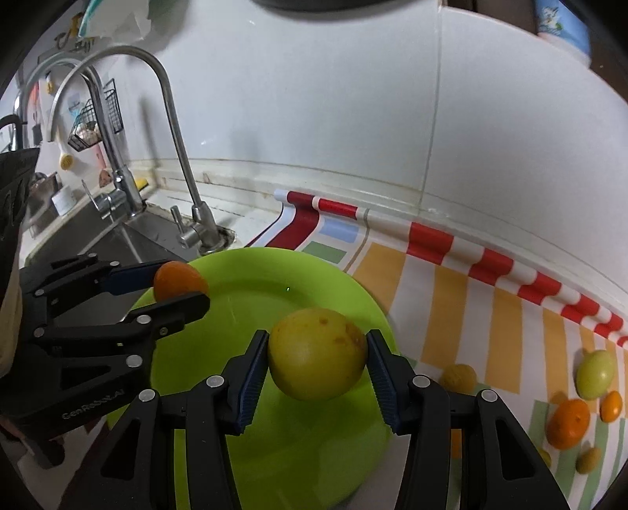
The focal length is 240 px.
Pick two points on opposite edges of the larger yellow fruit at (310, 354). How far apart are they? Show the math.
Physical size ≈ 4.3 cm
Edges: (268, 358), (367, 349)
Apparent size = sqrt((367 - 268)^2 + (358 - 349)^2) = 99 px
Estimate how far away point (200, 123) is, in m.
0.28
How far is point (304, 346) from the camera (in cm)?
9.3
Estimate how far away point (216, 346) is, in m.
0.17
